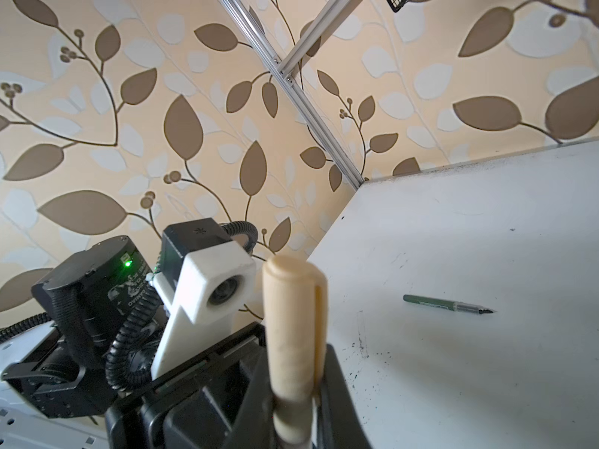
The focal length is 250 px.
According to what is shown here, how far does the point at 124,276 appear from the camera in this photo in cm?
17.1

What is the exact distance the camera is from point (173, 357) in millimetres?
145

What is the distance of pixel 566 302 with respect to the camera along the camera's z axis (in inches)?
11.21

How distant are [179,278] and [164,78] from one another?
2.274ft

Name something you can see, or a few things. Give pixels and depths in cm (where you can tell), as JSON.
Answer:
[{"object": "uncapped green pen", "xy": [447, 304], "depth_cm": 36.6}, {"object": "tan pen cap", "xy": [293, 330]}]

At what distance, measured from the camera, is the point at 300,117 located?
2.672ft

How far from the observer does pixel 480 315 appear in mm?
333

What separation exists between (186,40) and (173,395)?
2.569 feet

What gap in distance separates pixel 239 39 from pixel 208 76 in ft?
0.488

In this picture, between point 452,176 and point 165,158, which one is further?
point 165,158

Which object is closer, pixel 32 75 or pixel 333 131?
pixel 32 75

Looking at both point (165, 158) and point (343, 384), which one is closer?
point (343, 384)

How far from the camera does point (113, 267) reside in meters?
0.167

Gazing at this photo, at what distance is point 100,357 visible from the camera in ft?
0.596

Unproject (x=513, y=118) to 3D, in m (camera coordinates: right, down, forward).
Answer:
(0.397, -0.186, 0.472)

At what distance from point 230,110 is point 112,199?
1.218 feet

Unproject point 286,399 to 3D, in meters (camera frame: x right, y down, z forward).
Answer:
(-0.004, 0.046, 0.071)

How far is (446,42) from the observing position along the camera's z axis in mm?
454
